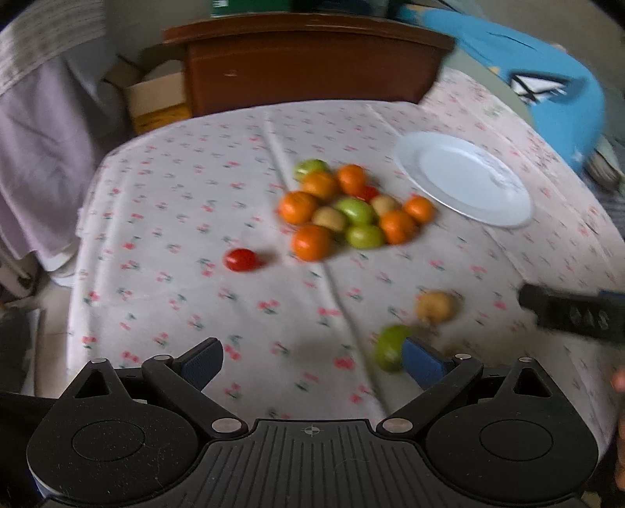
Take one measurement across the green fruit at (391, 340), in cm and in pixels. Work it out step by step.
True span ≈ 3.1 cm
Edge pixels: (383, 370), (396, 325)
Span in pixels = √((396 − 383)² + (370 − 325)²) = 47 px
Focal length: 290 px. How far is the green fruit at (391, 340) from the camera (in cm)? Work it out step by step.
Distance from the camera = focal length × true span ÷ span in pixels = 290 × 3.1 ÷ 47 = 19.1 cm
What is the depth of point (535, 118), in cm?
28.0
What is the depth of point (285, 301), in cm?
21.7
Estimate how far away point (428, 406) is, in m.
0.067
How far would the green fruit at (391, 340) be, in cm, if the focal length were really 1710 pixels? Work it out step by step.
Distance from the camera = focal length × true span ÷ span in pixels = 1710 × 3.1 ÷ 47 = 112.8 cm
